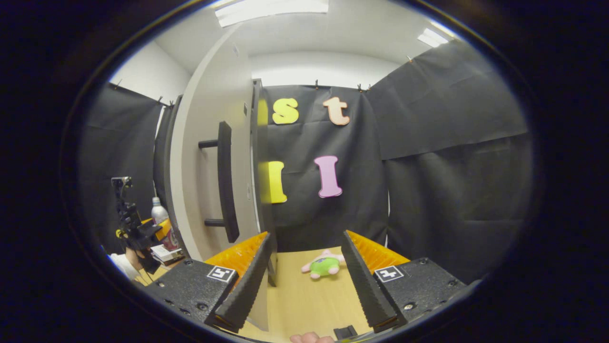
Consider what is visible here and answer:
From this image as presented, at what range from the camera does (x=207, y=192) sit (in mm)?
155

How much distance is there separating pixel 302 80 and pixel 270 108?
45.3cm

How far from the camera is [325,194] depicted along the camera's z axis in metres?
1.037

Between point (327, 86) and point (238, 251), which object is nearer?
point (238, 251)

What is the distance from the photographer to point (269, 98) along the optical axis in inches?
41.83

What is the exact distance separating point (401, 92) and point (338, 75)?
0.694 metres

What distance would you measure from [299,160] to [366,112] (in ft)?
2.315

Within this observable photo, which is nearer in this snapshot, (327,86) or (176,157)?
(176,157)

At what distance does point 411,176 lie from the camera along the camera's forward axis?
79.0 centimetres

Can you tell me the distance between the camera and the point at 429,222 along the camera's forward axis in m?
0.643

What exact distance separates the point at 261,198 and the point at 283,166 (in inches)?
22.19

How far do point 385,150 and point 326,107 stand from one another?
58.3 centimetres

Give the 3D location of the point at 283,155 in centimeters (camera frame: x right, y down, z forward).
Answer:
(-15.1, -15.8, 106.0)

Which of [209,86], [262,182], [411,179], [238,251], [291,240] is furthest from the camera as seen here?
[291,240]

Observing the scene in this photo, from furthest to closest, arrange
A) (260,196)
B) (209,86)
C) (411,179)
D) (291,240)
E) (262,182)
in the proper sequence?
1. (291,240)
2. (411,179)
3. (262,182)
4. (260,196)
5. (209,86)

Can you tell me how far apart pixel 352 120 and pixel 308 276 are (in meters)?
1.210

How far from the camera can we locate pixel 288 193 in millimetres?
1038

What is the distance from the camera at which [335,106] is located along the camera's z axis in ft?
3.535

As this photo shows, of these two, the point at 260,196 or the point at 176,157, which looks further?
the point at 260,196

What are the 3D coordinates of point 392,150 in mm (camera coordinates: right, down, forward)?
(609, -193, 921)

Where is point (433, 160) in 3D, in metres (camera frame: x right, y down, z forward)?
(0.707, -0.090, 0.615)

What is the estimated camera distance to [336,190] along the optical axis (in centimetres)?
103.4

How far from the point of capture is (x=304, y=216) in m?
1.039
